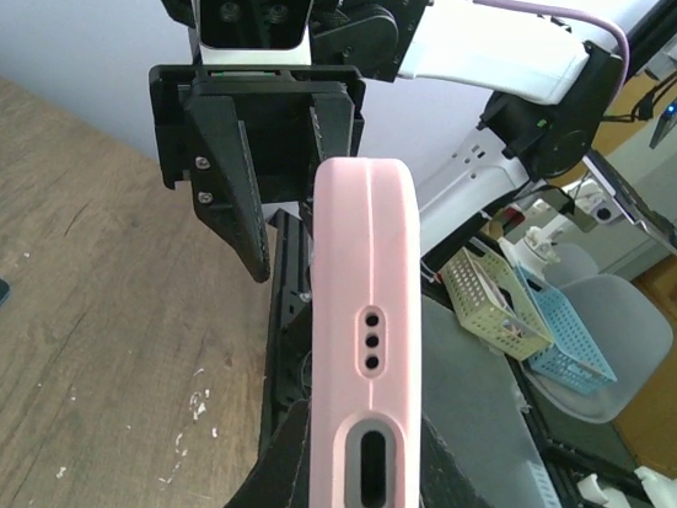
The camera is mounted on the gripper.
I want to know how far the spot at (606, 309) is from the spot at (386, 134). In inches, please.
Approx. 32 inches
In this picture, how far from the camera is the spot at (96, 225) in inches?
Approx. 22 inches
In the actual world, the spot at (570, 203) is how far from the spot at (560, 256) in inches?
Approx. 36 inches
Looking at this photo, what's the depth of the spot at (560, 256) in inches?
Approx. 66 inches
which is nearer, the spot at (386, 134) or the spot at (359, 106)
The spot at (359, 106)
